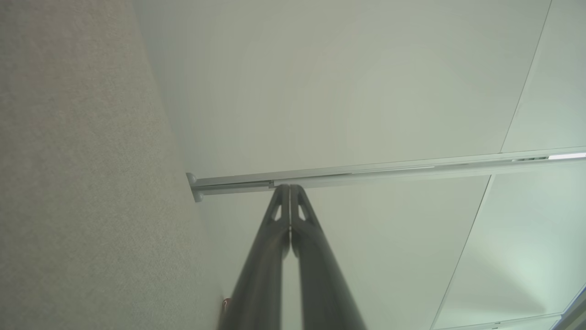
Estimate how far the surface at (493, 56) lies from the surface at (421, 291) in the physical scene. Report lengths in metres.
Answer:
roughly 1.006 m
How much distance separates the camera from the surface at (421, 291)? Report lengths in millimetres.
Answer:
roughly 1057 mm
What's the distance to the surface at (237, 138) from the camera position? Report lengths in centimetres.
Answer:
roughly 63.7 cm
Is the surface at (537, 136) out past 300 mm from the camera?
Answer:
yes
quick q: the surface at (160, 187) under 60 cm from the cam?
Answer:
yes
